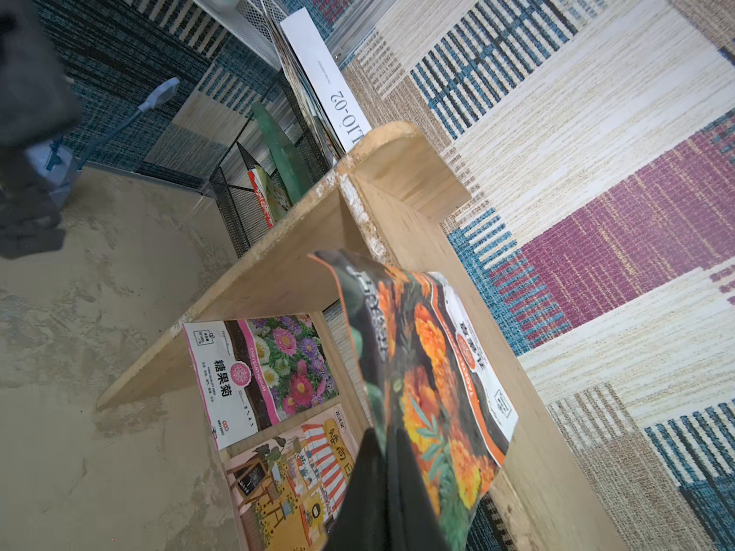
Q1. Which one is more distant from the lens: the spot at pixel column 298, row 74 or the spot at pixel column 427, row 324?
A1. the spot at pixel column 298, row 74

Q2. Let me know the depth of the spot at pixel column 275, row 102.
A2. 668 mm

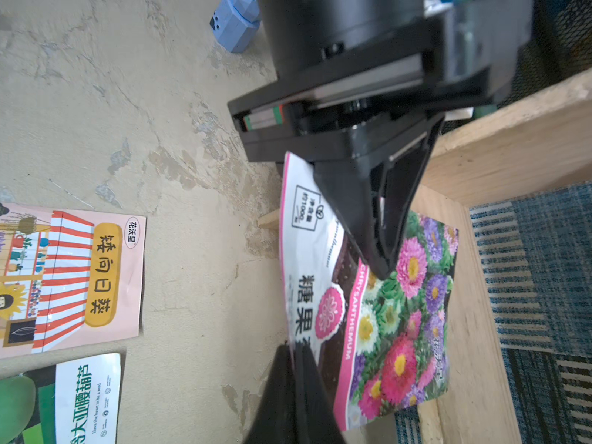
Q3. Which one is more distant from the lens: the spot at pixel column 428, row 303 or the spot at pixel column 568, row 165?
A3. the spot at pixel column 568, row 165

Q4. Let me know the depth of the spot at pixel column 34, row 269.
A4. 204 mm

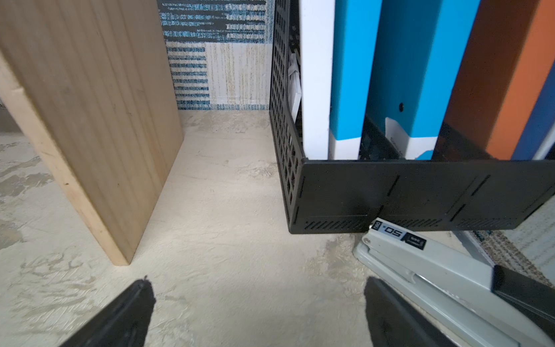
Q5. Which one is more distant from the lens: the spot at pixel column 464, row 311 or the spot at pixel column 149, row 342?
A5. the spot at pixel column 464, row 311

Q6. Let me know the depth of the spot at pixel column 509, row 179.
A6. 224 mm

